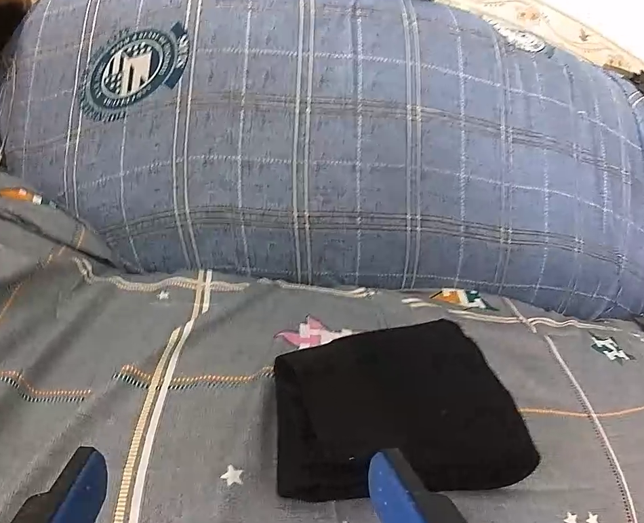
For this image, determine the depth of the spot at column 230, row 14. 19.9 inches.
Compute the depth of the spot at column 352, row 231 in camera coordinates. 22.3 inches.
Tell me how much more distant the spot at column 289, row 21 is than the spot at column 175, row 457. 9.8 inches.
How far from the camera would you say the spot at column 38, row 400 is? 11.5 inches.
